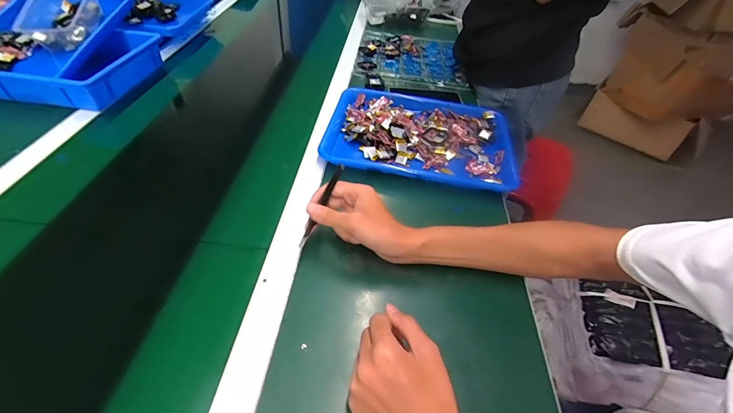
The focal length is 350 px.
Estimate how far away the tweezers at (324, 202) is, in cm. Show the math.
Edges: (342, 165), (300, 247)
Physical size parallel to the image plane: about 11.8 cm
Size in pixels = sqrt((342 - 300)^2 + (247 - 165)^2) = 92 px
Depth = focal length * physical size / size in pixels = 350 * 11.8 / 92 = 44.9 cm
